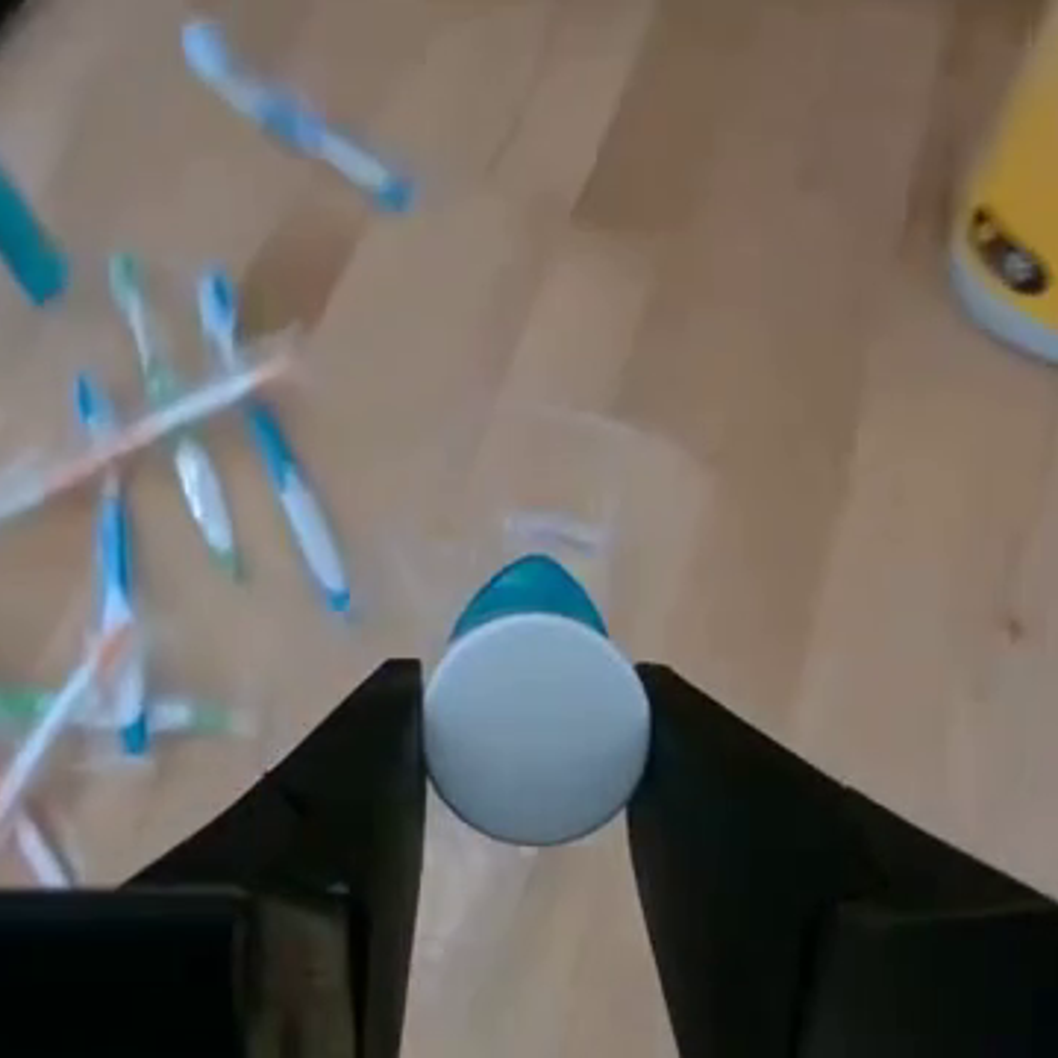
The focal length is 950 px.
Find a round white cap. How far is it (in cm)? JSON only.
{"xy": [533, 709], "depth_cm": 9.3}
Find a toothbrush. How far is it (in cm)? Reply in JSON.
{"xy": [298, 504], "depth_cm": 39.3}
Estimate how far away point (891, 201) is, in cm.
42.0
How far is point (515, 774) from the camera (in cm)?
9.3
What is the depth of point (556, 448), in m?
0.392
